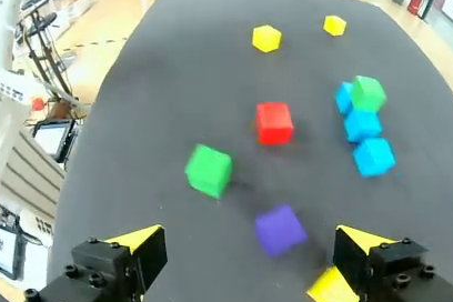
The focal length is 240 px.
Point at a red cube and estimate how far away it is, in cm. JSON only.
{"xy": [274, 122], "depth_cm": 22.7}
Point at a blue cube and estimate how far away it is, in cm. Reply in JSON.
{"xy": [373, 154], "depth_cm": 21.9}
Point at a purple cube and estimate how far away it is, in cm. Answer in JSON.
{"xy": [279, 228], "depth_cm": 16.9}
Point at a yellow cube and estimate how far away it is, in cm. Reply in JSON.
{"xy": [267, 38], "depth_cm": 32.8}
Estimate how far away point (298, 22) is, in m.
0.42
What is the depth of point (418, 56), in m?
0.43
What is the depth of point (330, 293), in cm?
14.2
